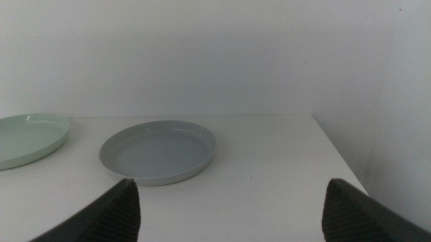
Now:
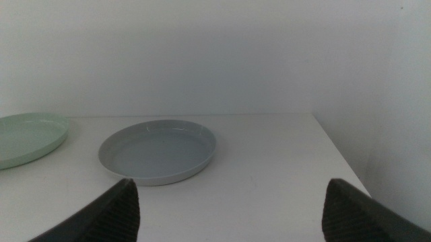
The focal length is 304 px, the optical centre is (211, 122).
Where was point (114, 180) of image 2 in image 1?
[114, 180]
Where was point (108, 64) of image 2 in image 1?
[109, 65]
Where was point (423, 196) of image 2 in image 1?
[422, 196]
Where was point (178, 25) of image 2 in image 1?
[178, 27]
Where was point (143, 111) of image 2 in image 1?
[143, 112]
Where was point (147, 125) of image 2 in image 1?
[147, 126]
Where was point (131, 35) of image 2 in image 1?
[132, 37]
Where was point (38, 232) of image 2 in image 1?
[39, 231]
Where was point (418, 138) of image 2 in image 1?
[417, 139]
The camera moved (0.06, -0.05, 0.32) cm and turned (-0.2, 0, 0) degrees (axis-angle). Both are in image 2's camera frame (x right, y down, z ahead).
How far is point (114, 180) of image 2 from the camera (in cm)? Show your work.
Same point in image 1: (114, 180)
Lens distortion: small
With the camera's turn undone = (114, 180) rotated by (0.2, 0, 0) degrees = (114, 179)
Parallax in y = 179 - 180 = -1 px, too small to triangulate
Depth: about 44.2 cm
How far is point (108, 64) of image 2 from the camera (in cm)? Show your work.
Same point in image 1: (109, 65)
Lens distortion: small
With the camera's turn undone = (109, 65) rotated by (0.2, 0, 0) degrees = (109, 64)
Parallax in x = 109 - 108 = 1 px, too small to triangulate
Depth: about 60.5 cm
